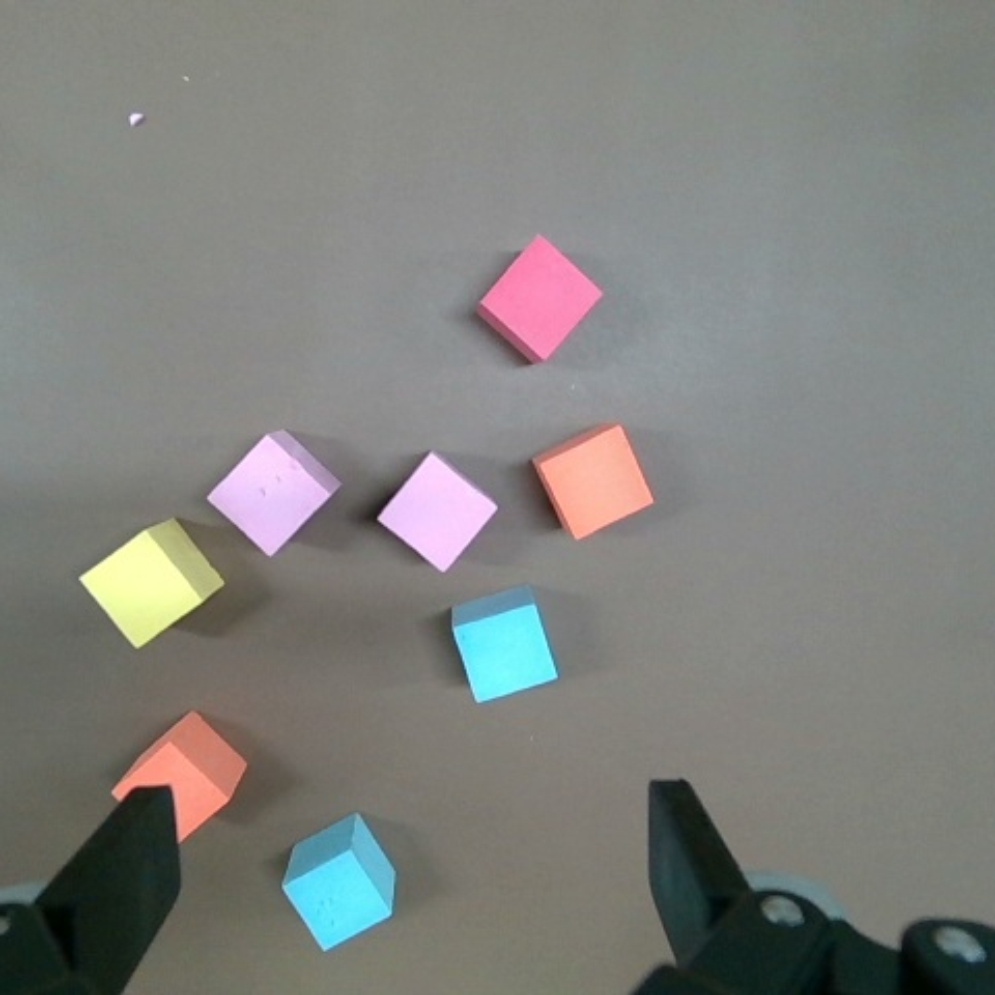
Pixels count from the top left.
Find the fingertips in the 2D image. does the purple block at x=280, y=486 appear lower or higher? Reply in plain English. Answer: The purple block at x=280, y=486 is higher in the 2D image.
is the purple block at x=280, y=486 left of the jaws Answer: yes
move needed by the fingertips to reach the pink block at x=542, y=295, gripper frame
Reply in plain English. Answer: The move is 6.5cm right, 15.3cm up and 39.3cm forward.
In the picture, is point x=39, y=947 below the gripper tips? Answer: Yes.
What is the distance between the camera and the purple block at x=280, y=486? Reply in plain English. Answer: About 54.6cm.
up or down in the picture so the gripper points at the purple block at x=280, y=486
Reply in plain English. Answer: Up, in the image.
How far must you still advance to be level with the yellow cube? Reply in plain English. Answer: About 38.7cm along the axis.
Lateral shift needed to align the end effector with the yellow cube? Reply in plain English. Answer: I'd say 19.9cm left.
